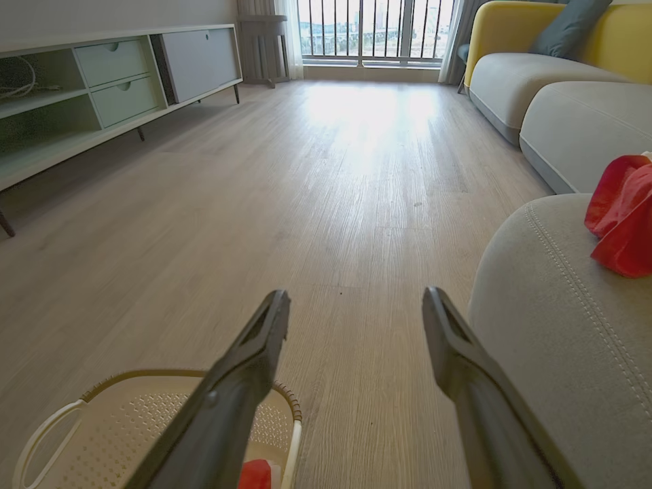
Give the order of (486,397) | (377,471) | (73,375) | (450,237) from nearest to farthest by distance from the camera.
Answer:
(486,397) < (377,471) < (73,375) < (450,237)

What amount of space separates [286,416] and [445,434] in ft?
0.918

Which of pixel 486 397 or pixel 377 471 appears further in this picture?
pixel 377 471

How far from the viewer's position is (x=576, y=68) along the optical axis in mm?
1450

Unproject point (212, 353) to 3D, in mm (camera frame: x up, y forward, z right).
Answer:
(-221, 699, -229)

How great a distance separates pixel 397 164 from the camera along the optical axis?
1489mm

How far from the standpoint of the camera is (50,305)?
2.789 ft

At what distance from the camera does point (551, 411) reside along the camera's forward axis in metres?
0.289

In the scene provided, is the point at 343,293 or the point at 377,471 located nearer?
the point at 377,471

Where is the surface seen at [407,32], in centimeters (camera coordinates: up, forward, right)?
(218.8, 337.2, 84.4)

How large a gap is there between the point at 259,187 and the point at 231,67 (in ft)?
4.828

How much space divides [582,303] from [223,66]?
2483 millimetres

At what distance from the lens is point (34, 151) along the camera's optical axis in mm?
1237

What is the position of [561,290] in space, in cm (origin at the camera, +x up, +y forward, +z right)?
(-4.7, 32.1, 23.9)

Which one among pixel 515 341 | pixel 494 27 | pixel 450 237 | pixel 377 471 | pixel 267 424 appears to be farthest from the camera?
pixel 494 27

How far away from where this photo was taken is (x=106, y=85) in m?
1.405

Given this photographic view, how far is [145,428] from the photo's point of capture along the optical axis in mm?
484

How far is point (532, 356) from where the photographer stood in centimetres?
33.5

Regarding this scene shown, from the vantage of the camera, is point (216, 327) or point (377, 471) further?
point (216, 327)

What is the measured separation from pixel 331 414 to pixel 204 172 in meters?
1.244

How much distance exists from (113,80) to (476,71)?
2167 millimetres

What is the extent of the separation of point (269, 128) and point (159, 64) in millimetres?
621

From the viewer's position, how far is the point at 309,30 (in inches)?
135.62
